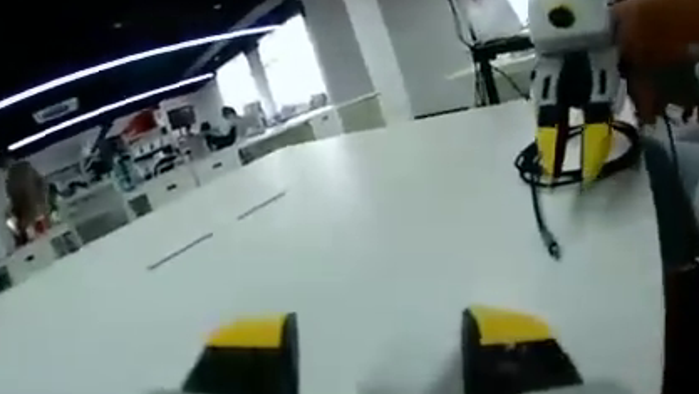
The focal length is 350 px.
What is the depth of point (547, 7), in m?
0.259
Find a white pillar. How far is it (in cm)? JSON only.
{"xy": [342, 15], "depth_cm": 447.8}
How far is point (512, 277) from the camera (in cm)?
21.1
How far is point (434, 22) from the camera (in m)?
5.037
